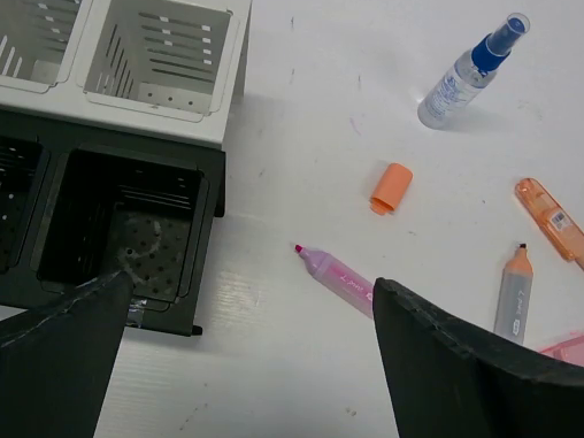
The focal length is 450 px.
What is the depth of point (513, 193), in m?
0.42
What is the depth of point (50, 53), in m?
0.36
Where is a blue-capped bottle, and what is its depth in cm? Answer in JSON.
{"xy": [471, 73], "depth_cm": 34.6}
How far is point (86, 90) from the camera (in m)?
0.27
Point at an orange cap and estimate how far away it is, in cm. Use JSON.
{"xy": [390, 190], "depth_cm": 39.1}
